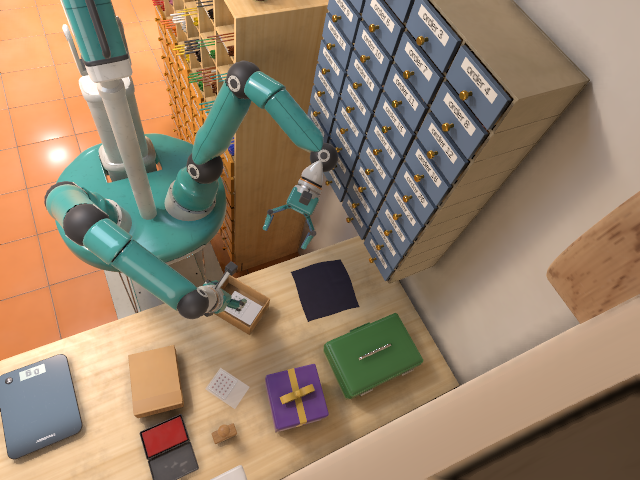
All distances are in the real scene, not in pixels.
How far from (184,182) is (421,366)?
0.92 metres

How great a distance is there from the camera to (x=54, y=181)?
2.48 meters

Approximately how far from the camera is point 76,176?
59.36 inches

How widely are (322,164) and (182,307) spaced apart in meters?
0.47

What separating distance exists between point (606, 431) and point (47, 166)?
9.022ft

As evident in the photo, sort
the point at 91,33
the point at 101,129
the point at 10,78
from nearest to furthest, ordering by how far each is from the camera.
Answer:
the point at 91,33
the point at 101,129
the point at 10,78

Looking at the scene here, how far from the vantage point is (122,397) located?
4.006 feet

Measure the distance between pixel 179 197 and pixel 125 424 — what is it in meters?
0.67

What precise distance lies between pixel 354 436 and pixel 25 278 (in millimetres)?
1812

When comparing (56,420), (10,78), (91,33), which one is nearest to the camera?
(91,33)

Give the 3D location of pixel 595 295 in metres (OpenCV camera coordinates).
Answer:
(0.173, 0.035, 0.287)

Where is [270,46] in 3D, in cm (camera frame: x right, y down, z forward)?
(-13.5, -53.0, 125.0)

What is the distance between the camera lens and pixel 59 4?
10.412 feet

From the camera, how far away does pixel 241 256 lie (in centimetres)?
225.1

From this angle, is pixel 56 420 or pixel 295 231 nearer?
pixel 56 420

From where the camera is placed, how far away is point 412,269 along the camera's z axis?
1254 millimetres

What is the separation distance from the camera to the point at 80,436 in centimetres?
116.1

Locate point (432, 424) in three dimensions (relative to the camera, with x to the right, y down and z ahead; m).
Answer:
(0.013, 0.021, 0.052)

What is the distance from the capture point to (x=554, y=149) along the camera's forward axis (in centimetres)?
84.6

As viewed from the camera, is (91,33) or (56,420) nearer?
(91,33)

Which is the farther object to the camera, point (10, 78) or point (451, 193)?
point (10, 78)

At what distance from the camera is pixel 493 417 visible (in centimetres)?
2.6

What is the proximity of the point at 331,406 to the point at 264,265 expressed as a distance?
123.1 cm
